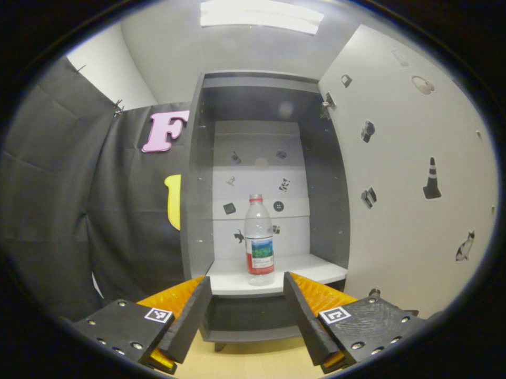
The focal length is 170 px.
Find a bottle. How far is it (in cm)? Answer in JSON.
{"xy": [258, 227], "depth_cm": 35.3}
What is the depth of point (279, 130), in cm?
70.5
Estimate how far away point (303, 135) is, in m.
0.639
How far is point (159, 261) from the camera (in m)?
0.663
